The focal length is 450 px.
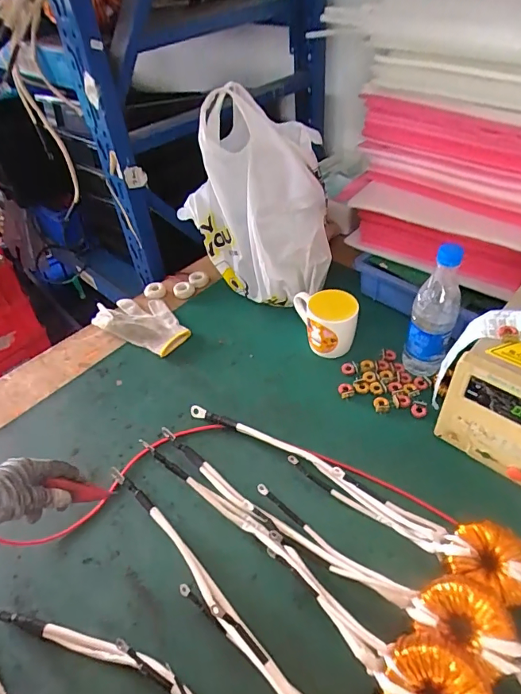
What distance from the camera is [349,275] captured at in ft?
3.273

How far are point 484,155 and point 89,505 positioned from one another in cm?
79.4

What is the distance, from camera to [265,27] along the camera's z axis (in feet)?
3.114

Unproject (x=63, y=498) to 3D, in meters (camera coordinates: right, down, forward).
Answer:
(-0.237, 0.183, 0.540)

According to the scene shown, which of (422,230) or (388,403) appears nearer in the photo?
(388,403)

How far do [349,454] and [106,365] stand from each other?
45.3 cm

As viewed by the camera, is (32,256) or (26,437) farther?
(32,256)

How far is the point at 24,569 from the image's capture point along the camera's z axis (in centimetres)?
56.7

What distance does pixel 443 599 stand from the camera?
0.460 metres

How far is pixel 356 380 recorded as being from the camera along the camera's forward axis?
0.737 m

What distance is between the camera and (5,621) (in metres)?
0.516

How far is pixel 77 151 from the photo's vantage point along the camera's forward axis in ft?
3.636

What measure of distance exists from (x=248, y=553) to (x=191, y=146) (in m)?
0.817

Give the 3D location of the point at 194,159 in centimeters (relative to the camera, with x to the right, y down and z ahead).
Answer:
(-15.2, -43.6, 103.8)

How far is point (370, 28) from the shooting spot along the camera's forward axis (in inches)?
31.01

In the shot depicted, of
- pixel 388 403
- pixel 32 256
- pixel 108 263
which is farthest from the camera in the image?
pixel 32 256

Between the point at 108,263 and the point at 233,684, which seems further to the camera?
the point at 108,263

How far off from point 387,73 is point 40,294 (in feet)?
4.822

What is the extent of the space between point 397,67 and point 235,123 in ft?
0.908

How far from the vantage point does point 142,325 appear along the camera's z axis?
0.866 metres

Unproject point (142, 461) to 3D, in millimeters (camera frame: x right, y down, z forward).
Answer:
(-175, 170, 664)

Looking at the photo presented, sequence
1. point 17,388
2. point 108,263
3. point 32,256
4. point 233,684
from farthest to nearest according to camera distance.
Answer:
point 32,256 > point 108,263 > point 17,388 > point 233,684

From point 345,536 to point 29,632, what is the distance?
38.9cm
